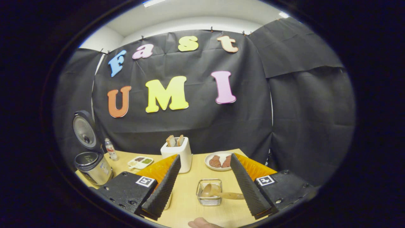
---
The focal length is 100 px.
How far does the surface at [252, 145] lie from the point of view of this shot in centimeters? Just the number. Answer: 81.0
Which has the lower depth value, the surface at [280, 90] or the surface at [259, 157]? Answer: surface at [280, 90]
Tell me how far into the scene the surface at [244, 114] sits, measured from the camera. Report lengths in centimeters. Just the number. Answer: 79.9
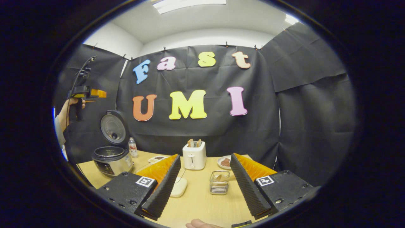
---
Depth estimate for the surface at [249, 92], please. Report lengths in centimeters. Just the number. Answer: 89.4
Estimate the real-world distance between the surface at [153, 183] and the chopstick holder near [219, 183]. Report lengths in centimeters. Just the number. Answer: 34.8
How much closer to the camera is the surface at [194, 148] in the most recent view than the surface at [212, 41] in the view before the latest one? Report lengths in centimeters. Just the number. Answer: 20.2
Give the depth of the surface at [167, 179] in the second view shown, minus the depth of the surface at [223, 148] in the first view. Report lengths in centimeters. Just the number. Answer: -72.6
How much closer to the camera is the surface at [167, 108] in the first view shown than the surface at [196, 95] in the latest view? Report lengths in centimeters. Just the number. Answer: 19.7
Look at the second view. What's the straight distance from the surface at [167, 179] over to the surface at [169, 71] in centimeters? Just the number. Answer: 117.6
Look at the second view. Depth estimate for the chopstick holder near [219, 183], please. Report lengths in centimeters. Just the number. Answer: 30.9
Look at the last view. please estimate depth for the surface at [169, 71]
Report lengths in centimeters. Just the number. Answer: 100.8
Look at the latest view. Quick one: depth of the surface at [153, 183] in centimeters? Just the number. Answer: 6.4
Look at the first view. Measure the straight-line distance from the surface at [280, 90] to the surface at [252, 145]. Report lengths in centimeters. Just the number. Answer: 60.5
